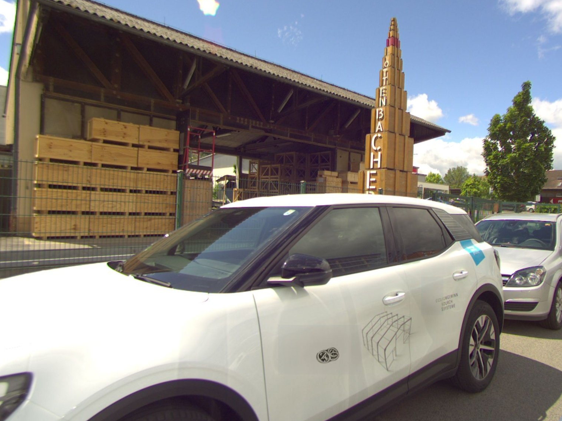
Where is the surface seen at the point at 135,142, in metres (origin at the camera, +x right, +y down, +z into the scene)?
(-4.78, -2.15, 12.39)

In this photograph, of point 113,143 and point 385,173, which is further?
point 113,143

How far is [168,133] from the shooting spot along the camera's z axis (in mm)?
12821

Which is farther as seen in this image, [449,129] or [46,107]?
[449,129]

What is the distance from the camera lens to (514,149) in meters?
23.1

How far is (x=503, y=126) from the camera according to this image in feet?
72.5

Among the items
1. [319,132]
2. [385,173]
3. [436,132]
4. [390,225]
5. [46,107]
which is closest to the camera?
[390,225]

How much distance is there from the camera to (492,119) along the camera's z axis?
22.6 m

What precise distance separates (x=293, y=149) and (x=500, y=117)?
46.6 feet

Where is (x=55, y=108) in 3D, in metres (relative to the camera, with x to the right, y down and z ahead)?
(-6.85, -3.01, 11.60)

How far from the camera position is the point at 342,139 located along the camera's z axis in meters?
19.4

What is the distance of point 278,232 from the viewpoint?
3.55 metres

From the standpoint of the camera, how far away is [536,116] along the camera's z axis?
21.7 m

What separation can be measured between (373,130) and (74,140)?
28.7ft

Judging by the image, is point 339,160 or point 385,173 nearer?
point 385,173

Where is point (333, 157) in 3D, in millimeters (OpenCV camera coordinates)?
(2768, -2648, 19099)

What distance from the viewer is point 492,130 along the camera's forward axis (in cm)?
2240

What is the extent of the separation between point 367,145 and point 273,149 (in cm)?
1843

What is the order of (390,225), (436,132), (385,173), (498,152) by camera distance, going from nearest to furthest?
1. (390,225)
2. (385,173)
3. (436,132)
4. (498,152)

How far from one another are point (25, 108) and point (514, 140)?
26.0 metres

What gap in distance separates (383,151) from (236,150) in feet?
55.2

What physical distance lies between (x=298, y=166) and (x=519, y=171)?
44.9ft

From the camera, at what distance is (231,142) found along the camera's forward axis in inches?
1013
